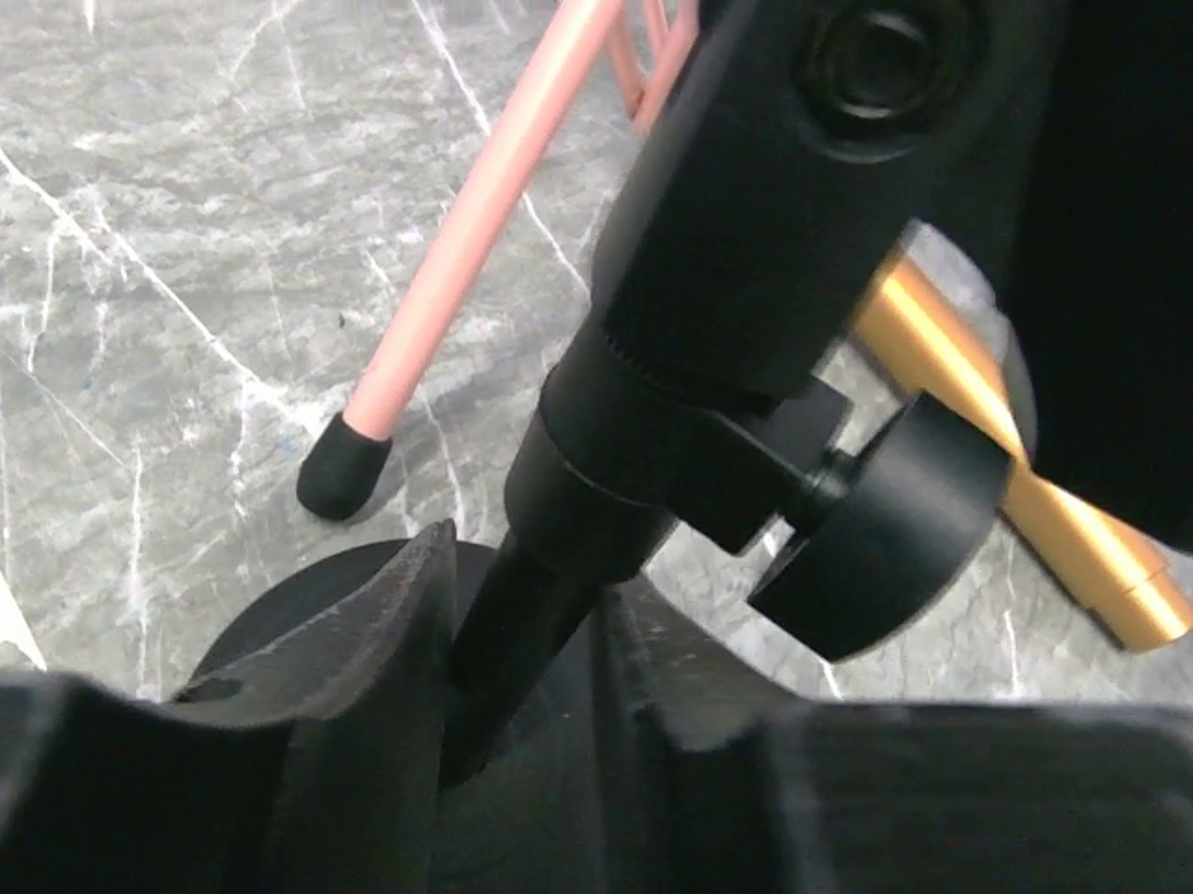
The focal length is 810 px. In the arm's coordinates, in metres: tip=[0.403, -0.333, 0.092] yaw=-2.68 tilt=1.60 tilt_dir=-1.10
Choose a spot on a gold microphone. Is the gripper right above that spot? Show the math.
Gold microphone: at (1102, 557)
Where the gripper would land: (449, 701)
Gap right in the picture: about 0.217 m
Gap up in the picture: about 0.071 m
Picture right, in the arm's axes = (cos(yaw), sin(yaw)) = (cos(-2.68), sin(-2.68)) = (-0.895, -0.445)
Picture up, in the arm's axes = (-sin(yaw), cos(yaw)) = (0.445, -0.895)
Move = gap right * picture right + gap up * picture up = 0.217 * (-0.895, -0.445) + 0.071 * (0.445, -0.895) = (-0.163, -0.160) m
Goal = tip + move = (0.403, -0.333) + (-0.163, -0.160) = (0.240, -0.493) m
Distance to move = sqrt((-0.163)^2 + (-0.160)^2) = 0.228 m
Lined up (within 0.02 m)? 0.228 >= 0.02, so no
